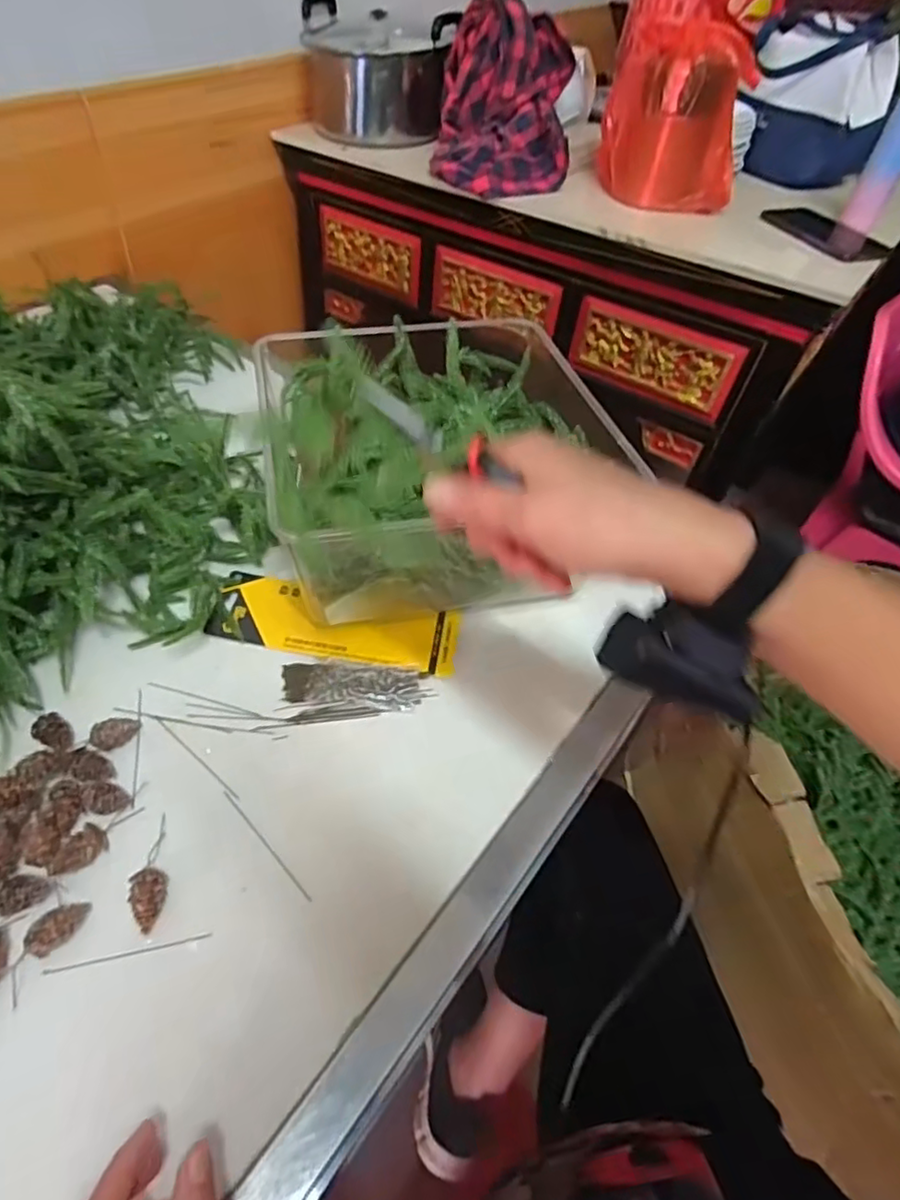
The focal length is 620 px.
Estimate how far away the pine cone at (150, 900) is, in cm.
40.5
